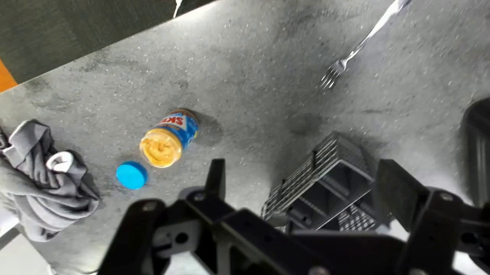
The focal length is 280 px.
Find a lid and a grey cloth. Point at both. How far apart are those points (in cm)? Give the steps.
Lid: pixel (131, 175), depth ≈ 66.6 cm
Grey cloth: pixel (42, 183), depth ≈ 65.8 cm
Offset in the image plane ≈ 20.6 cm
Depth offset = 66.6 - 65.8 = 0.8 cm
Distance = √(offset in the image plane² + depth offset²) = √(20.6² + 0.8²) = 20.6 cm
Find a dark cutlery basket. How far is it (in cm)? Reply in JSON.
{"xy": [325, 183], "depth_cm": 50.8}
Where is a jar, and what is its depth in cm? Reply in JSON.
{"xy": [173, 133], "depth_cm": 49.9}
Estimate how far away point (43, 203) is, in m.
0.696
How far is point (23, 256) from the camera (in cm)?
97.6
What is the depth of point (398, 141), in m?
0.541
